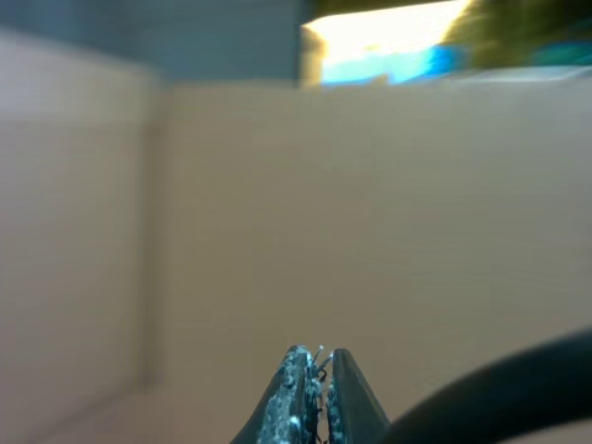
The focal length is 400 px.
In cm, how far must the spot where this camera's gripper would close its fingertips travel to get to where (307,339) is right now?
70.3

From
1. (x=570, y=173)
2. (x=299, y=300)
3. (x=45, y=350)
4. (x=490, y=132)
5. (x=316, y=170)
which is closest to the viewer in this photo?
(x=570, y=173)

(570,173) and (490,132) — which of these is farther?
(490,132)

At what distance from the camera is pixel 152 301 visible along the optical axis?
107.5 cm

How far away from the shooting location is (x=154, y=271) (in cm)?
107.0

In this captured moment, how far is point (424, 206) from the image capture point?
0.596 metres

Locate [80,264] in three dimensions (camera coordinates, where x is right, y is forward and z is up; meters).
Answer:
(-0.477, 0.929, -0.095)

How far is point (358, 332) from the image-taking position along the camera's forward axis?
69.4 cm

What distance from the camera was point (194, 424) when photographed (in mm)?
929

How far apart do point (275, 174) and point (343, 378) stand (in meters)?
0.719

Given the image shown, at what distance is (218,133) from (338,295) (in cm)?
43.4

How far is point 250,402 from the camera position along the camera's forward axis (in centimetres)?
89.5

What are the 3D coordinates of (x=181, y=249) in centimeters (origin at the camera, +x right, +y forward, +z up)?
(-27.5, 99.9, -6.7)

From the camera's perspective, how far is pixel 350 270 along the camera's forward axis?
2.273ft

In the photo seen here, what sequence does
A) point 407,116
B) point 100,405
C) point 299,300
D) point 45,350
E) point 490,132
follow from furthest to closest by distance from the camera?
point 100,405
point 45,350
point 299,300
point 407,116
point 490,132

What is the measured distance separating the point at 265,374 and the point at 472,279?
0.496 meters

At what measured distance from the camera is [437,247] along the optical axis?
0.589m

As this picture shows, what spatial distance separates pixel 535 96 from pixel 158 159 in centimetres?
84.3

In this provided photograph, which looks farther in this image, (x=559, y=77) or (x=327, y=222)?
(x=327, y=222)

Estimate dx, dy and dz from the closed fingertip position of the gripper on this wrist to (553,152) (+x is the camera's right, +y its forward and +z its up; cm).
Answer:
(32.0, 38.7, 12.3)

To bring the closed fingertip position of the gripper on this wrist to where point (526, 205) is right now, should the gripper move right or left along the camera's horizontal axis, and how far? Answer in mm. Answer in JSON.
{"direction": "right", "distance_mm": 298}

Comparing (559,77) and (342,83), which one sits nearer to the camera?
(559,77)

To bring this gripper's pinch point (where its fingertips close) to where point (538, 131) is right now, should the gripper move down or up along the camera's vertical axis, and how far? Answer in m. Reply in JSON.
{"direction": "up", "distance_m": 0.152}

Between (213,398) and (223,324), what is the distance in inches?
7.99

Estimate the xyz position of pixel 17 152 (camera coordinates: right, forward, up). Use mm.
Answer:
(-543, 823, 137)

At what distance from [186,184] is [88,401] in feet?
1.858

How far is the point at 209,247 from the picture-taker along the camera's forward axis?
3.056ft
